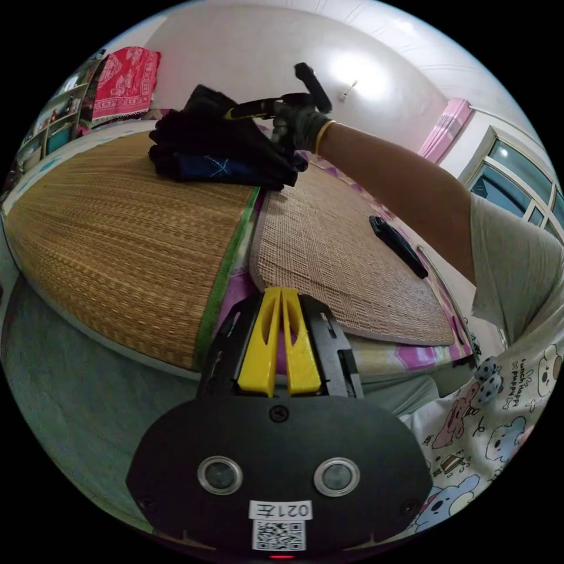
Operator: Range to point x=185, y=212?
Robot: Around 23.8 cm.
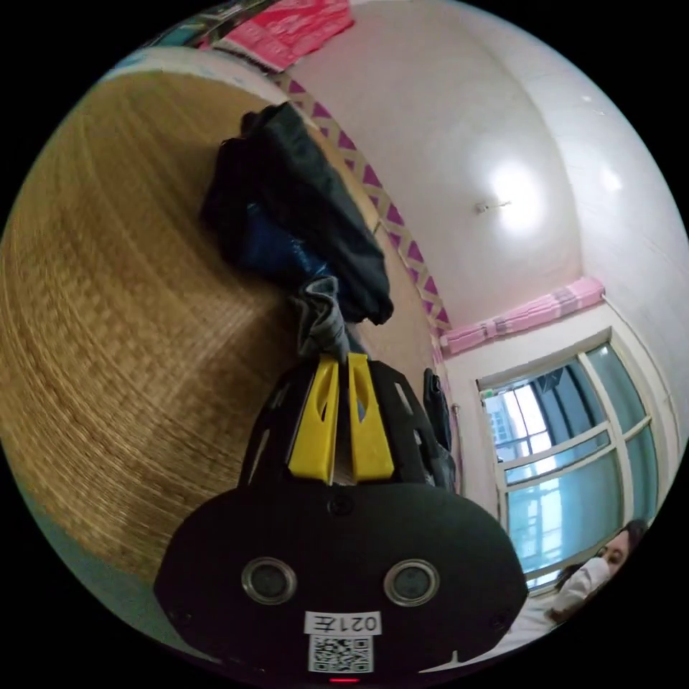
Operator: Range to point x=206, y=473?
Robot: Around 11.2 cm.
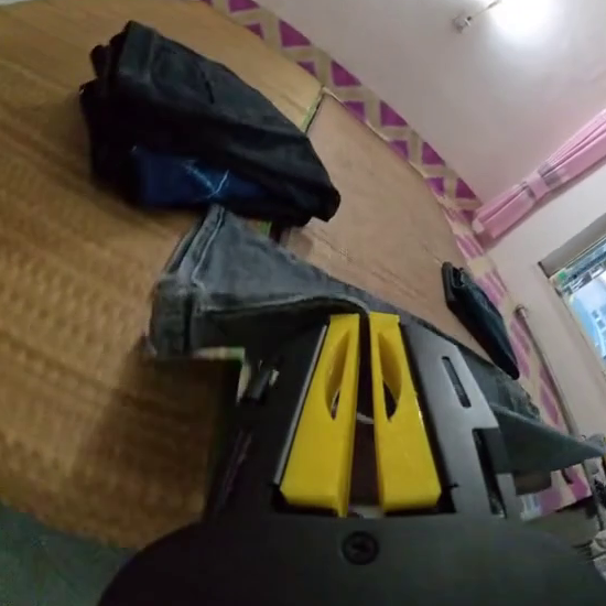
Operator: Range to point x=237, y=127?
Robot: Around 35.2 cm.
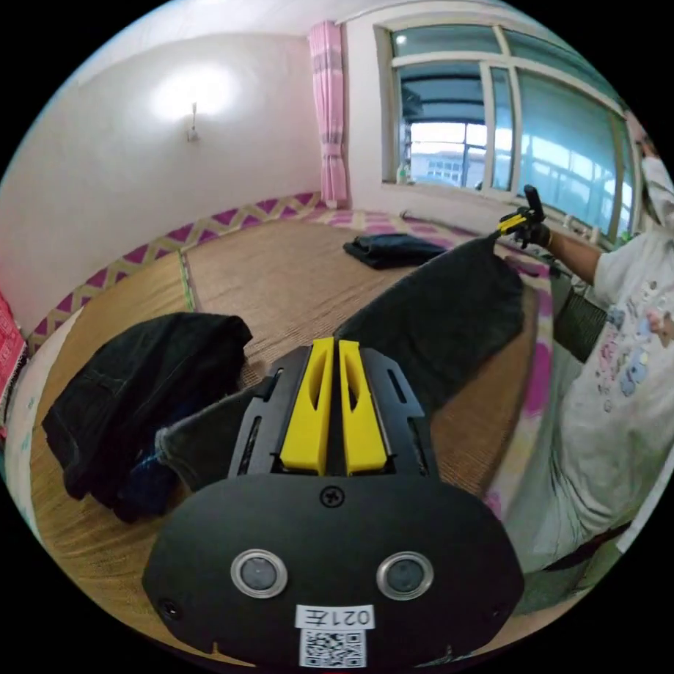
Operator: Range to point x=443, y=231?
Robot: Around 107.9 cm.
